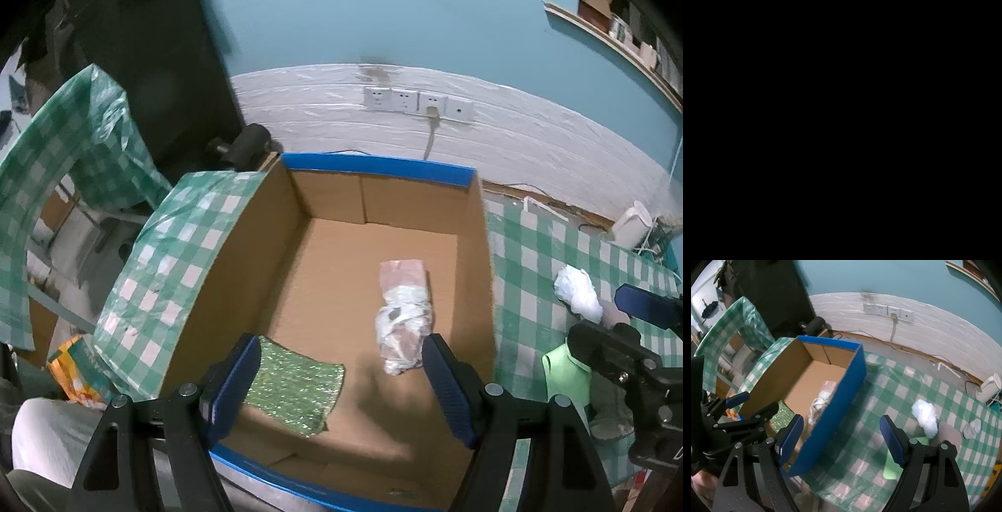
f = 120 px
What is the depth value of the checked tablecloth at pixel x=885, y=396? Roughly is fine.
around 28 cm
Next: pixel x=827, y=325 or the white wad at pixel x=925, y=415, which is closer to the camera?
the white wad at pixel x=925, y=415
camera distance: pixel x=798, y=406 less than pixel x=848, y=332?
yes
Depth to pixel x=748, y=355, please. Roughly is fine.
around 143 cm
